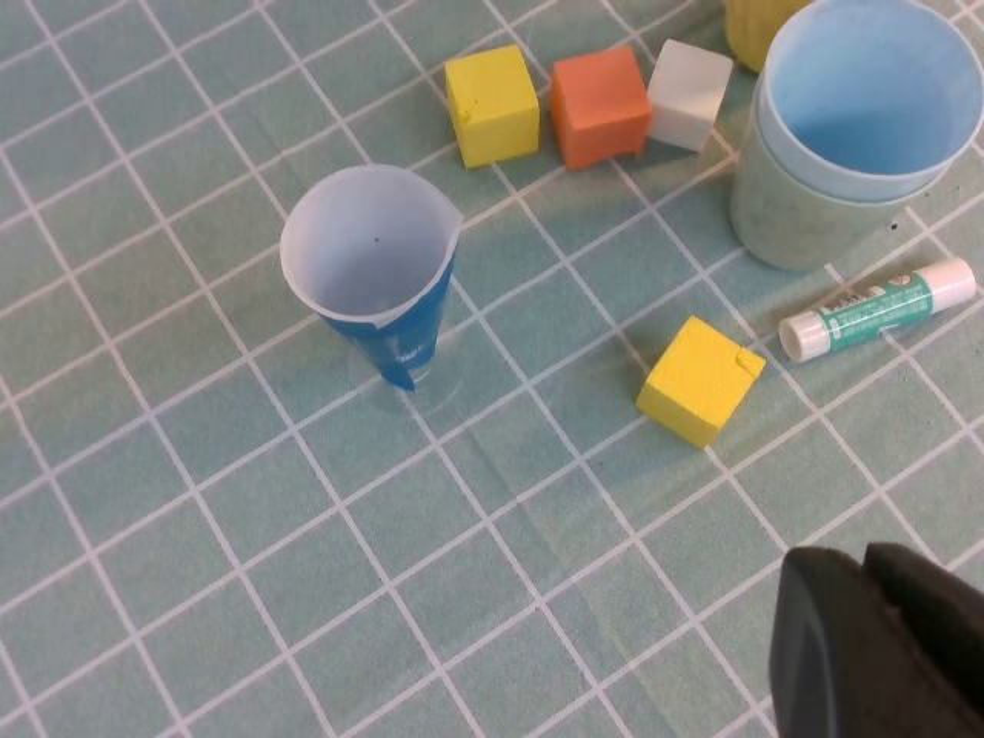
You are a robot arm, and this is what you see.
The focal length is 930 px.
(1) Seen from in front of a backlit sign showing this photo, does the white block near x=688, y=83 appear to the left or right of the light blue cup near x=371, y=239?
Solution: right
(2) If you swept your eyes down from the top edge of the picture, which of the light blue cup or the white block near x=688, y=83 would you come to first?
Solution: the white block
(3) If the arm on the image's left takes whichever of the two is further left, which does it take, the white block near x=688, y=83 or the light blue cup?
Solution: the light blue cup
